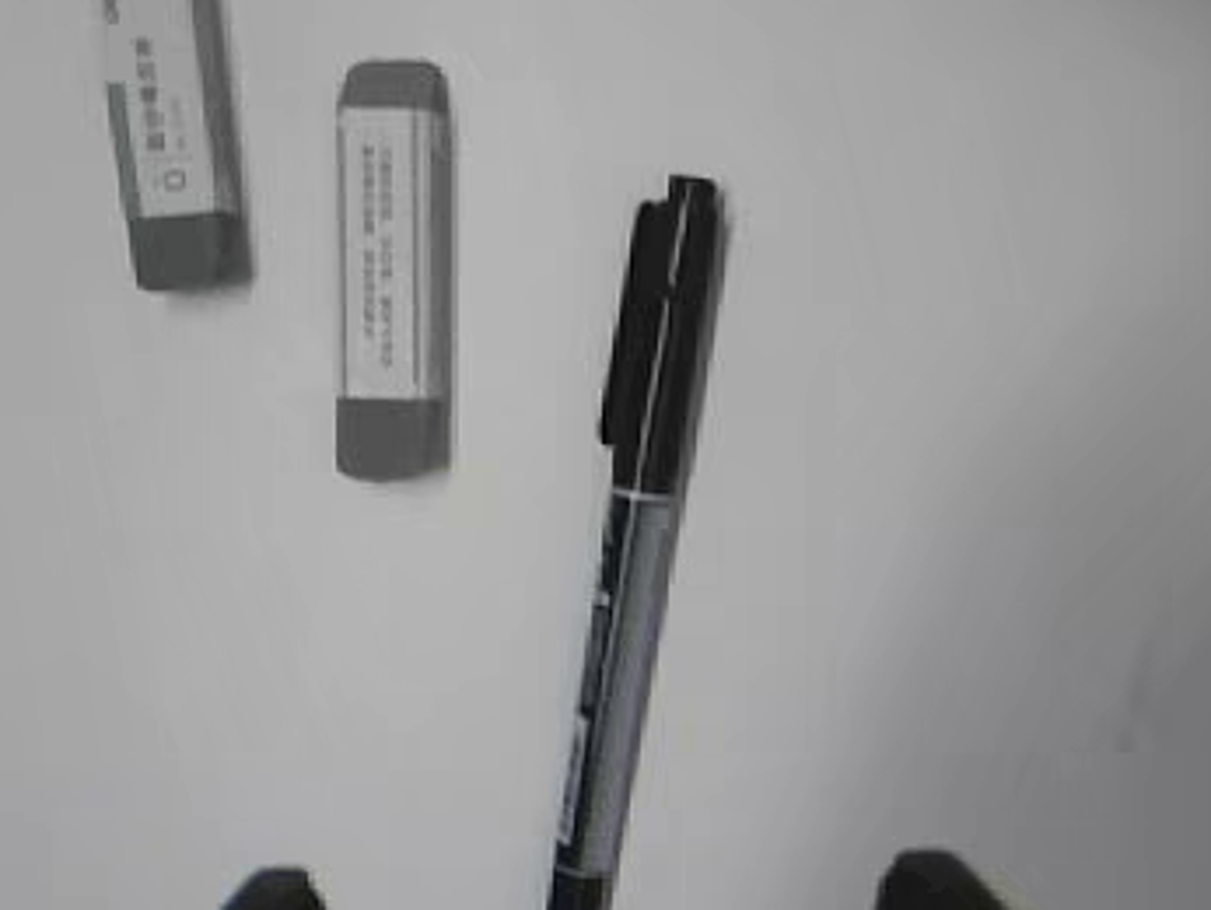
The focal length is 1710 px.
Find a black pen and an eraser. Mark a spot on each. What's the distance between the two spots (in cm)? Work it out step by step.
Black pen: pixel (677, 232), depth: about 26.4 cm
Eraser: pixel (390, 425), depth: about 27.2 cm
Difference across the image: about 5.4 cm
Depth difference = 27.2 - 26.4 = 0.8 cm
Distance = sqrt(difference across the image^2 + depth difference^2) = sqrt(5.4^2 + 0.8^2) = 5.5 cm
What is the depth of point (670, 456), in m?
0.269
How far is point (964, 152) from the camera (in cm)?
26.4
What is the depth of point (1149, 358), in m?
0.265
